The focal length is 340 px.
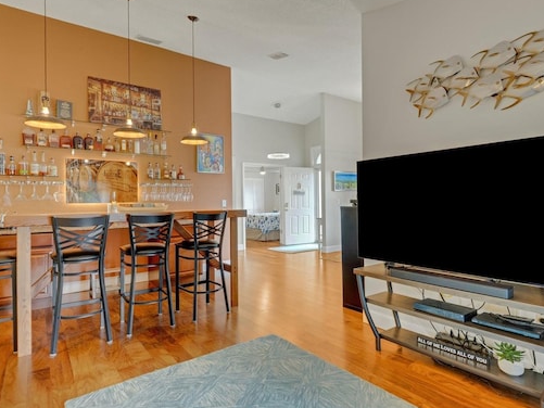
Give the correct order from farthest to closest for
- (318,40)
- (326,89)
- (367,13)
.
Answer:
(326,89)
(318,40)
(367,13)

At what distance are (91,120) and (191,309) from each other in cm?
295

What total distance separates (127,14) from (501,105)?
416 cm

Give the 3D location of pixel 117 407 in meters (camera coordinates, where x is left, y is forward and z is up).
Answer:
(0.92, 2.04, -1.21)

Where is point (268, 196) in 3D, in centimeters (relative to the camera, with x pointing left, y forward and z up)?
(13, 1199, 25)

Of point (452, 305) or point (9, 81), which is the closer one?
point (452, 305)

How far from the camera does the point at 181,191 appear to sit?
5.57 meters

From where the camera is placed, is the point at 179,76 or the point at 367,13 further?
the point at 179,76

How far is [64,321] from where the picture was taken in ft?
11.5

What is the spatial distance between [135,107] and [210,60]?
1.55m

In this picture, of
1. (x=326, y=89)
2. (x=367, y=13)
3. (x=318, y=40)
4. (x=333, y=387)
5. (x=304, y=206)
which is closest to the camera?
(x=333, y=387)

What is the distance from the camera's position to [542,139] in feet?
6.89

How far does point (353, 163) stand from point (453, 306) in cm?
583

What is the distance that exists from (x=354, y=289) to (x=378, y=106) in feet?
6.48

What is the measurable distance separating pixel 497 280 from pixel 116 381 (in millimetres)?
2694

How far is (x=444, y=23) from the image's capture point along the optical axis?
294cm

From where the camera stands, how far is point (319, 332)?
3.26 meters

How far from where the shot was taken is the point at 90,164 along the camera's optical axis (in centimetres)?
469

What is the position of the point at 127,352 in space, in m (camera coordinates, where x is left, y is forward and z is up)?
(1.19, 2.81, -1.22)

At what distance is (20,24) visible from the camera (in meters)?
4.10

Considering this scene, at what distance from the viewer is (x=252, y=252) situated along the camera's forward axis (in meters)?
7.86

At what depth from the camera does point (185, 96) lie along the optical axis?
18.1 ft
